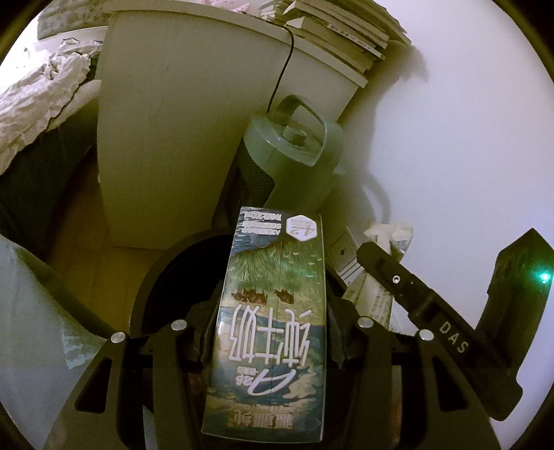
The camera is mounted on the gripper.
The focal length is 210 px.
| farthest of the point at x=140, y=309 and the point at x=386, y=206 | the point at x=386, y=206 |
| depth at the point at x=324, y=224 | 21.3 inches |
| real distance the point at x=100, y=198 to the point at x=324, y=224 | 35.0 inches |
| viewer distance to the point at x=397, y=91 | 13.6 inches |
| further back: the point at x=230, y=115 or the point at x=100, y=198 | the point at x=100, y=198 |
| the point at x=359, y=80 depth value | 15.0 inches |
